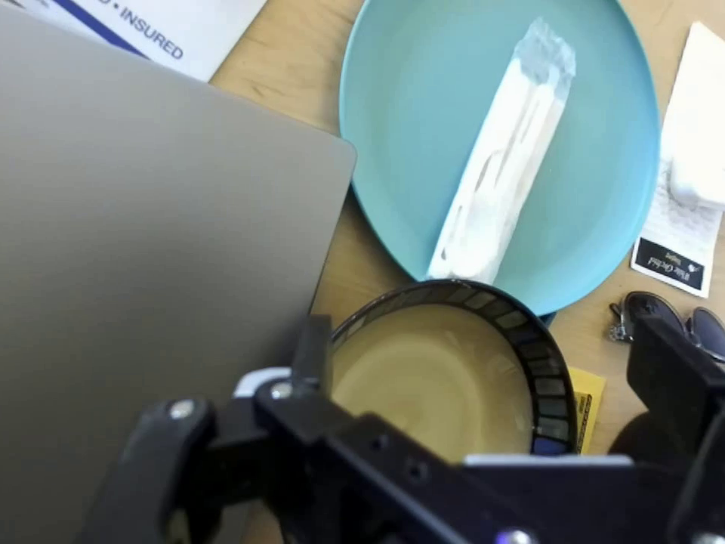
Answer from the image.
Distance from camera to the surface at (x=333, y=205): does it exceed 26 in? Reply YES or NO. NO
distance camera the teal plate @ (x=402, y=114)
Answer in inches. approximately 14.5 in
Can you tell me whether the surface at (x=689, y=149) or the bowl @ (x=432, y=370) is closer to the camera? the bowl @ (x=432, y=370)
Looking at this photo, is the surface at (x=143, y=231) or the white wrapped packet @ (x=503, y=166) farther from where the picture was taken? the white wrapped packet @ (x=503, y=166)
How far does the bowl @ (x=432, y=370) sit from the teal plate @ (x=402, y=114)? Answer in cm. approximately 17.2 cm
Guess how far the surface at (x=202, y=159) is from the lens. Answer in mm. approximately 288 mm
